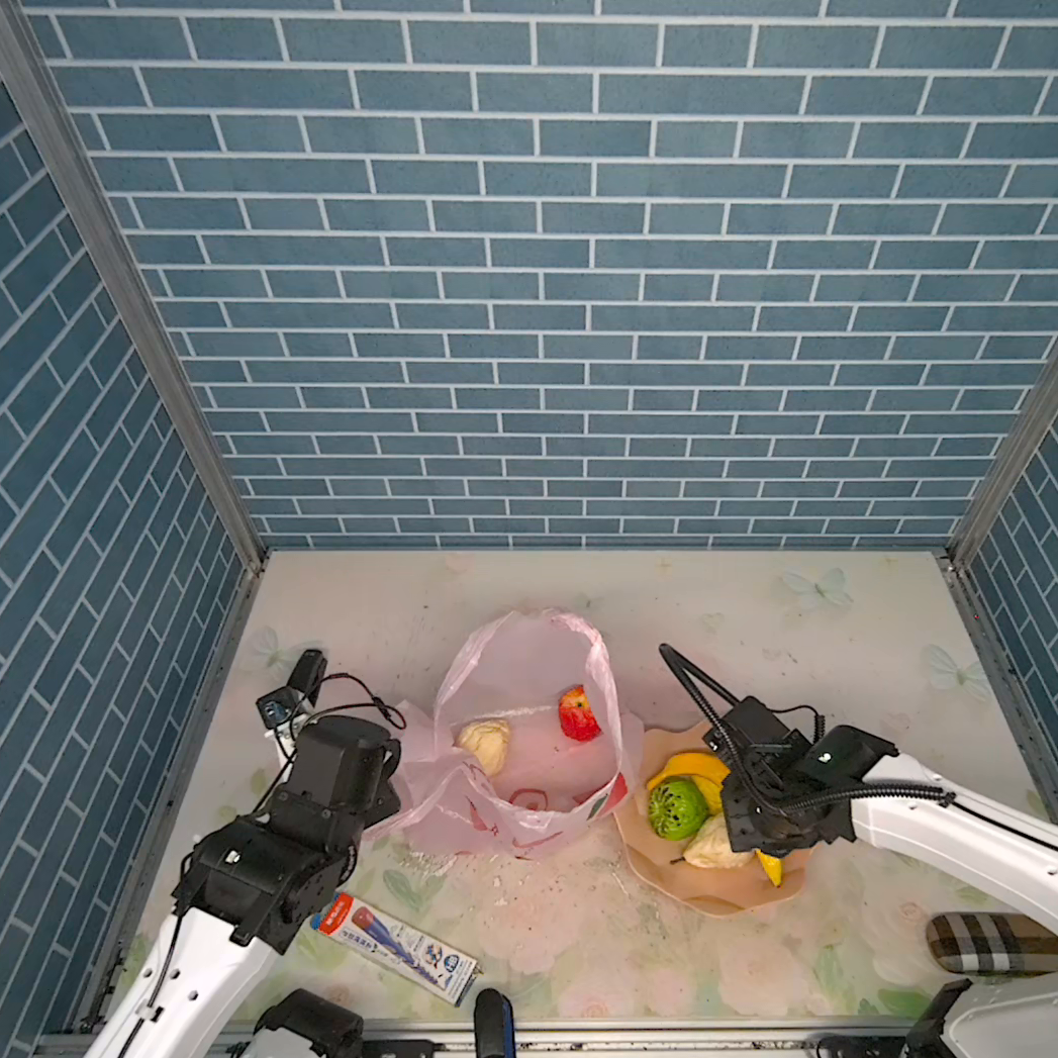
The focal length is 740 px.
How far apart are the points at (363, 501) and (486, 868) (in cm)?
62.4
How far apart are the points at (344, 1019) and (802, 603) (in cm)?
85.0
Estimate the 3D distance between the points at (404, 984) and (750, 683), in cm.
59.2
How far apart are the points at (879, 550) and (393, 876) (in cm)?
93.5
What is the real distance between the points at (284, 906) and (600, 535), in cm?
87.0
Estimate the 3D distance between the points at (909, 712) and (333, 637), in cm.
84.9
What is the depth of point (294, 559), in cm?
122.2
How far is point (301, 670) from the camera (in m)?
1.048
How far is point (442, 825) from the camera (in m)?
0.847
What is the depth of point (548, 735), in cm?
102.2
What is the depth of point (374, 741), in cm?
56.5
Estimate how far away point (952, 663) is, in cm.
110.2
